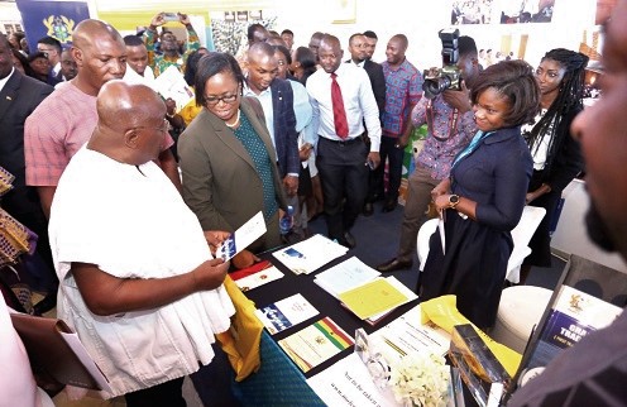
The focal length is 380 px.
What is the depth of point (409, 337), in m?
1.30
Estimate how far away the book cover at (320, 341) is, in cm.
128.6
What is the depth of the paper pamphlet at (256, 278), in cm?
165.0
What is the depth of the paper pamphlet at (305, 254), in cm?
177.6
